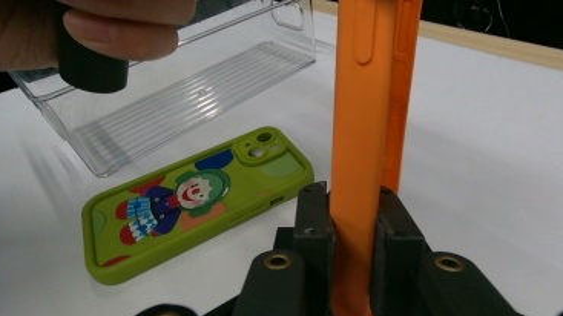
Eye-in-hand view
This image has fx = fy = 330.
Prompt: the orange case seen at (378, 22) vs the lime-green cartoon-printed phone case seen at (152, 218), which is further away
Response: The lime-green cartoon-printed phone case.

